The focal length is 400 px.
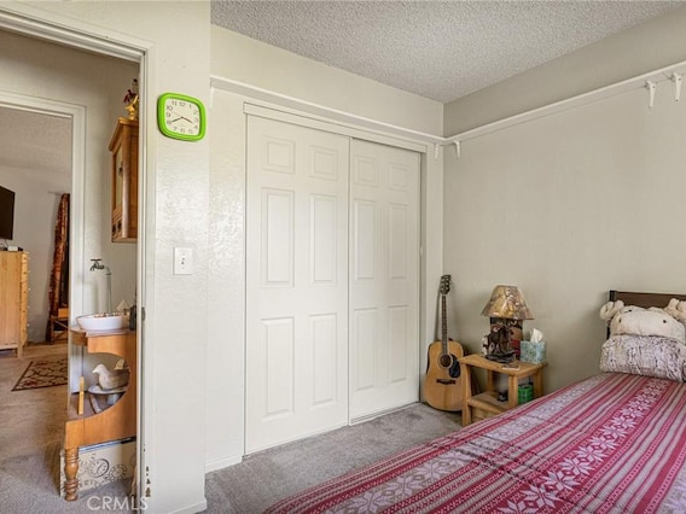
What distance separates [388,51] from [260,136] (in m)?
0.98

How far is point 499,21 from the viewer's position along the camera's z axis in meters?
2.16

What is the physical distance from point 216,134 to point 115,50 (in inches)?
26.4

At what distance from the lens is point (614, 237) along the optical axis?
2.27 m

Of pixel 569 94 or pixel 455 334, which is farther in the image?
pixel 455 334

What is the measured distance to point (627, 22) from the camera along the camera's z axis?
2173 mm

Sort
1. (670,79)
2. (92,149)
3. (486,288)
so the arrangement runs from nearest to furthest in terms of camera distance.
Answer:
(670,79)
(92,149)
(486,288)

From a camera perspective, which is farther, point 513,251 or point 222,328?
point 513,251

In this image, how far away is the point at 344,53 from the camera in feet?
8.43

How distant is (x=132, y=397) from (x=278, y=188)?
1.43 m

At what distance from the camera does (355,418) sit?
2.90 metres

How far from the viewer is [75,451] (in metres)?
1.94

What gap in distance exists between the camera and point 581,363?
7.92 ft

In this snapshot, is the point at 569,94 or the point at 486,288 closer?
the point at 569,94

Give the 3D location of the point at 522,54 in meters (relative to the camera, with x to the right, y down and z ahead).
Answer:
(1.15, -1.30, 2.53)

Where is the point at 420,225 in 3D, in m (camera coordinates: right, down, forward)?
(0.65, -0.27, 3.30)

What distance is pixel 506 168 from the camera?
2862 millimetres

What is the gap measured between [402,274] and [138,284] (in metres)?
1.99

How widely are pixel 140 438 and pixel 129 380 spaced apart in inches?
15.5

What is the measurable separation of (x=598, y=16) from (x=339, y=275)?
7.00 ft

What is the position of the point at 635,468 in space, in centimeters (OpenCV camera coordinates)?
(77, 56, 103)

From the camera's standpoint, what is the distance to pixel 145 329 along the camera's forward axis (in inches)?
68.4

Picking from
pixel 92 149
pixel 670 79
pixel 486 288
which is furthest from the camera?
pixel 486 288
